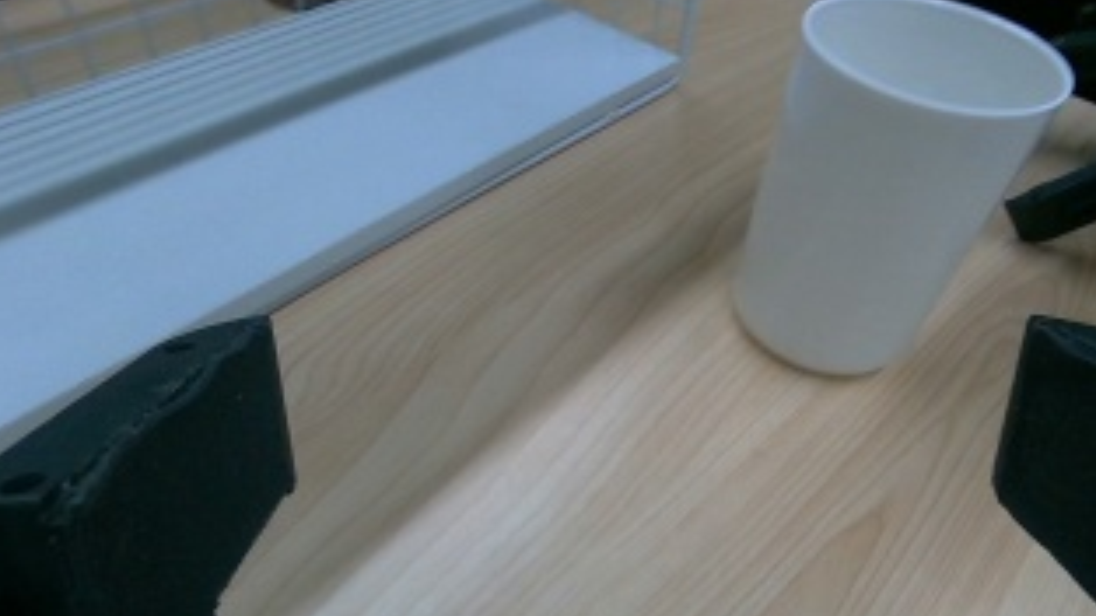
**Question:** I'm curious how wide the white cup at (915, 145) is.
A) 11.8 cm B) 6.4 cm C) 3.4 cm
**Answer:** B) 6.4 cm

